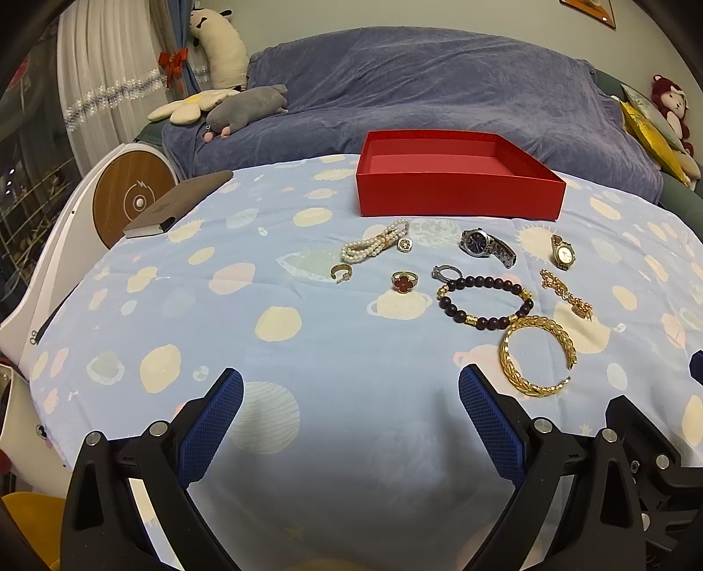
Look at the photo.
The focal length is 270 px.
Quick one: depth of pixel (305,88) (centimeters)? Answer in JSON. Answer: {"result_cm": 112.4}
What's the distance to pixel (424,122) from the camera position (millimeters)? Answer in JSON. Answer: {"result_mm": 739}
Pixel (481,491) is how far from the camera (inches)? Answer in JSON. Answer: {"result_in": 3.8}
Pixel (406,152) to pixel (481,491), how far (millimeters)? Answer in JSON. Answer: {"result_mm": 486}
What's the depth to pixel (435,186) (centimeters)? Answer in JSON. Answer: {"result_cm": 24.9}
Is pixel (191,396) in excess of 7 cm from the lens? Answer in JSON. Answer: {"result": true}
